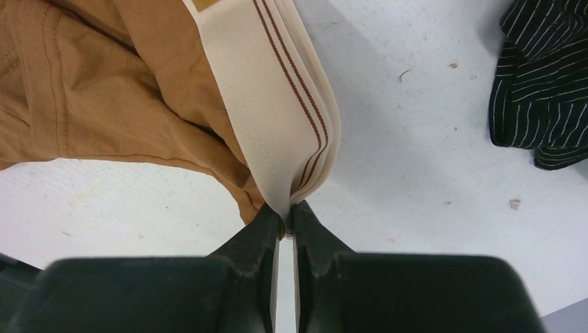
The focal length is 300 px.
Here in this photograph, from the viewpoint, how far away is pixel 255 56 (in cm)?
12.7

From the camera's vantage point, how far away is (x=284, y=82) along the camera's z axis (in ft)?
0.415

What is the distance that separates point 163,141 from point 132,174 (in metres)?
0.055

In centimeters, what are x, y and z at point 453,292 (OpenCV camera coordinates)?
(1.7, 1.3, 3.1)

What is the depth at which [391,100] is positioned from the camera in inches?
7.18

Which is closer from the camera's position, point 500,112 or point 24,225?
point 500,112

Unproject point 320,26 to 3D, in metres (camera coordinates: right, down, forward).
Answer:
(0.015, -0.074, 0.158)

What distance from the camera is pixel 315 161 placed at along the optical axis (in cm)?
13.6

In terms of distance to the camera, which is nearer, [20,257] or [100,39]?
[100,39]

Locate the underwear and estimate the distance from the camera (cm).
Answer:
(277,118), 12.5 cm

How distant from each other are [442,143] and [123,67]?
19.5 cm

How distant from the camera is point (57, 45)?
0.467ft

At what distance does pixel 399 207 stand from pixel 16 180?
10.78 inches

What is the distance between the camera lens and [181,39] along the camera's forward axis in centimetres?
14.3

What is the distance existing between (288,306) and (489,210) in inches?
7.89

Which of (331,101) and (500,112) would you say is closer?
(331,101)

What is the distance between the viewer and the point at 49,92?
15.3 cm

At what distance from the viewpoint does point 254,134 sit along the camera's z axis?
0.123 m
